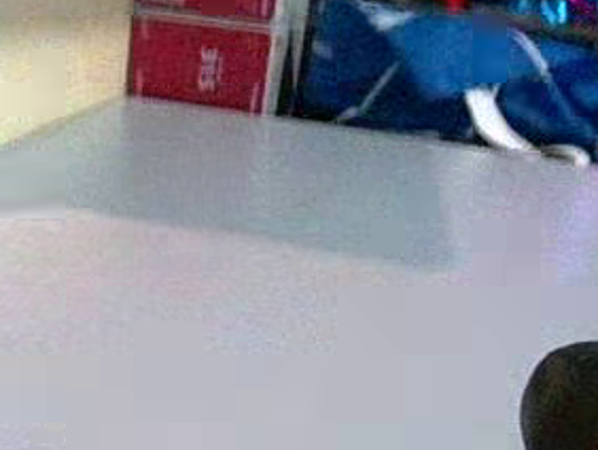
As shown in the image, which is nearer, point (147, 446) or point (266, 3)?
point (147, 446)

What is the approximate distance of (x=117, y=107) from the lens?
2.753ft

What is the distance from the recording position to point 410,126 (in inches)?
37.75

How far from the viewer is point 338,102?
3.189ft

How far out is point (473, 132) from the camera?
967 mm

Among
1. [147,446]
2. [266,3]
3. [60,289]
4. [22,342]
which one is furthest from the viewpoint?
[266,3]

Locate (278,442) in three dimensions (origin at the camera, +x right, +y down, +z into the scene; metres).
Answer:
(-0.007, 0.072, 0.280)

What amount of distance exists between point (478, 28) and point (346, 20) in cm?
14.4

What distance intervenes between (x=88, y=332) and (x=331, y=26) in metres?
0.692

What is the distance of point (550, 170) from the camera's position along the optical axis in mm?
826

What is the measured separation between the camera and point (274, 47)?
2.924 ft

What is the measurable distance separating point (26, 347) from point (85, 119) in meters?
0.483

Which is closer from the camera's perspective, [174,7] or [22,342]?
[22,342]

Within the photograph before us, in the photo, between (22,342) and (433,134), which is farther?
(433,134)

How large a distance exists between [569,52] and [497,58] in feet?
0.318

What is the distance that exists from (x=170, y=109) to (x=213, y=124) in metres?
0.064

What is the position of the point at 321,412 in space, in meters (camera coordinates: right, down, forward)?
(0.008, 0.067, 0.304)

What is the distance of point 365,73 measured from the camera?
3.154 feet

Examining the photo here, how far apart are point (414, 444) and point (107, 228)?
0.805 feet

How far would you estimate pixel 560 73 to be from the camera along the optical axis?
1005 mm

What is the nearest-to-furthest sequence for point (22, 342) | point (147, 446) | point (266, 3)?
point (147, 446)
point (22, 342)
point (266, 3)

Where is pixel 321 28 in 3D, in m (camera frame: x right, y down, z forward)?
(0.022, -0.213, 0.976)

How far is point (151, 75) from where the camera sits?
2.902 ft
